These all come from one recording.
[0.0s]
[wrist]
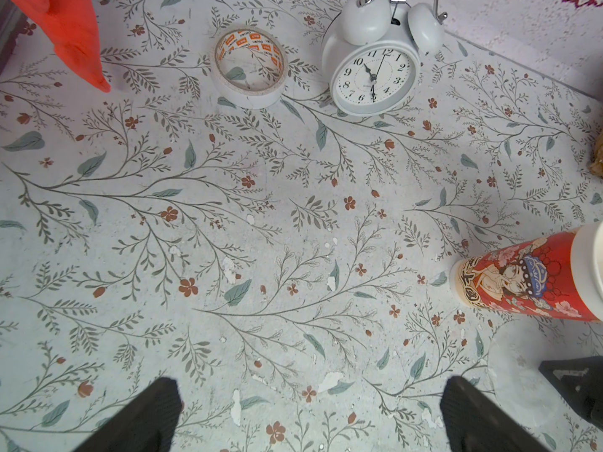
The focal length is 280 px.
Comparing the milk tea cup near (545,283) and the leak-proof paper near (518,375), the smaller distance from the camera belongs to the milk tea cup.
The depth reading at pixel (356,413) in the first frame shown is 298 mm.
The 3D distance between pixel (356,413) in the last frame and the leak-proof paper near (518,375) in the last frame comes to 219 mm.
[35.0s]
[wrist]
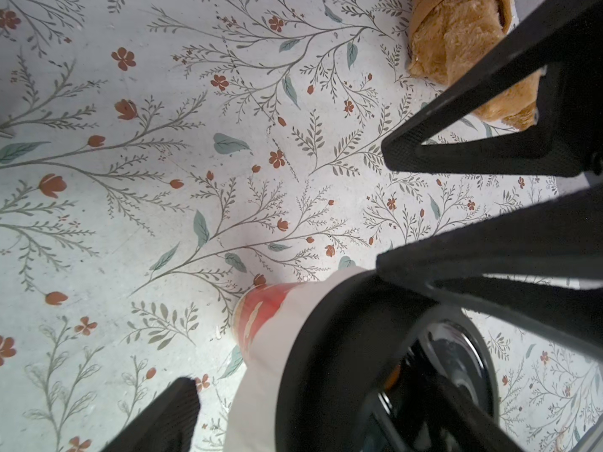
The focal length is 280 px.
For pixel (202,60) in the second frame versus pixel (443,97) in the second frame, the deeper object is pixel (202,60) in the second frame.
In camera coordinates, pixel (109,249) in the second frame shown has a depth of 212 mm.
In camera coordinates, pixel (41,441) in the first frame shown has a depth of 250 mm.
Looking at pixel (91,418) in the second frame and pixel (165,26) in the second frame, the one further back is pixel (165,26) in the second frame.
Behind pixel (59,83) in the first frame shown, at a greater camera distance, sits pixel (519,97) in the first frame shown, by 124 mm.
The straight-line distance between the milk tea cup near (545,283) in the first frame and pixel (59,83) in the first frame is 512 mm.
